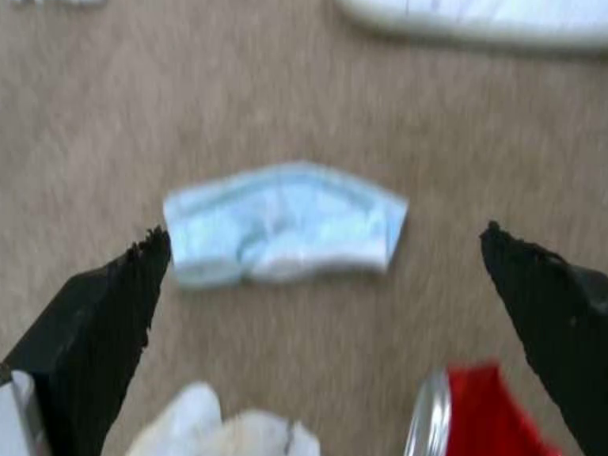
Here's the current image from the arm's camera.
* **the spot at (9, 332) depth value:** 25.6cm
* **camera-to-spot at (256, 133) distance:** 29.1cm
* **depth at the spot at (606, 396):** 7.8cm
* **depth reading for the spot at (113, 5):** 38.7cm
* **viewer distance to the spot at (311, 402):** 20.7cm
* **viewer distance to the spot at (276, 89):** 30.6cm
